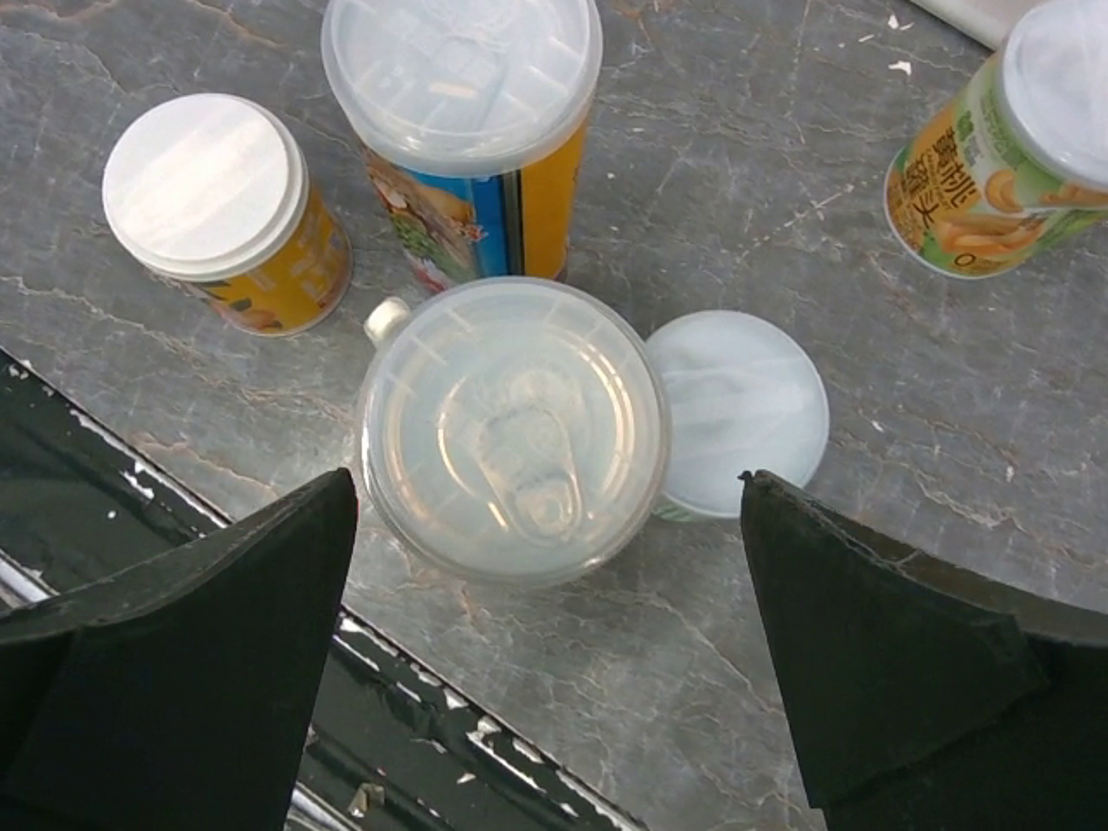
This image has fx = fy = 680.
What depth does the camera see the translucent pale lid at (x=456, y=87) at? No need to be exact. The z-distance from the camera to the translucent pale lid at (x=456, y=87) is 16 centimetres.
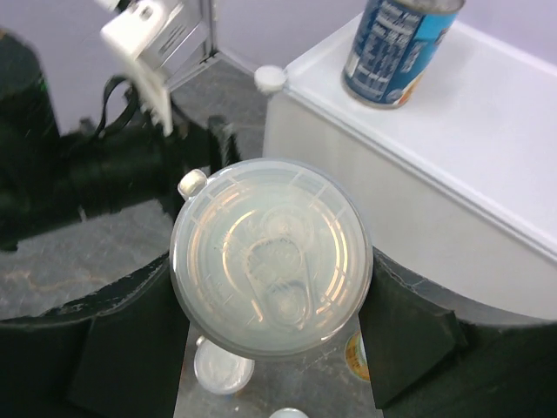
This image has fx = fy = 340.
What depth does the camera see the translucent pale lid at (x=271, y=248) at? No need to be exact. The z-distance from the camera to the translucent pale lid at (x=271, y=248) is 11 centimetres.
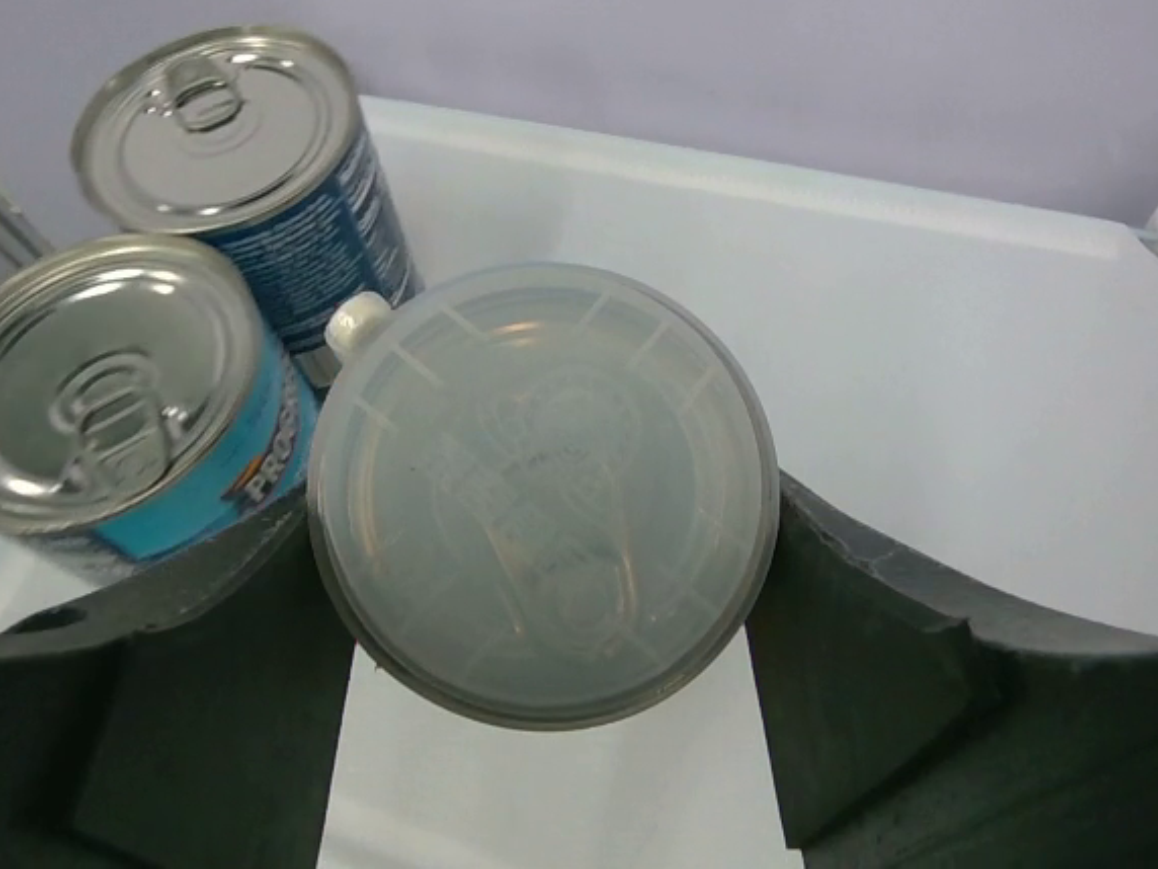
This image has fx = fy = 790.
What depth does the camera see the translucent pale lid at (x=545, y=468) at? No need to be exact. The z-distance from the camera to the translucent pale lid at (x=545, y=468) is 11 centimetres.
